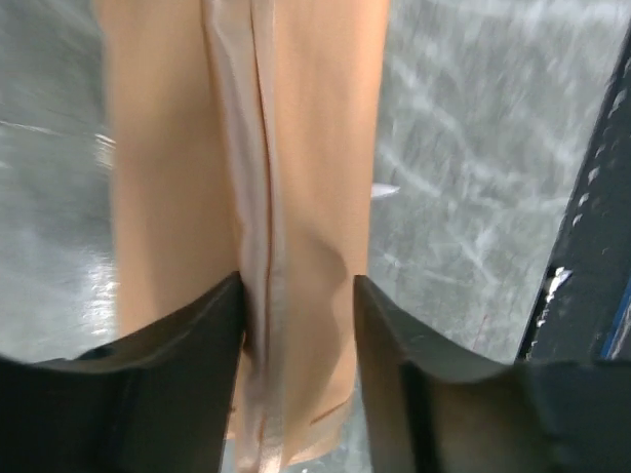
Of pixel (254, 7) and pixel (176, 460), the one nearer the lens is pixel (176, 460).
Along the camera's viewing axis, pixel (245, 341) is 5.5 in out.
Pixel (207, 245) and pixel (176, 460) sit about 3.0 in from each other.
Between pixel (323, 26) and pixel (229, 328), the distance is 4.1 in.
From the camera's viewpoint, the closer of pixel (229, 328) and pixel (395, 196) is pixel (229, 328).
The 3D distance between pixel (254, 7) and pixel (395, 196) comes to 3.7 in.
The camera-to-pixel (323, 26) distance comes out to 5.4 in.
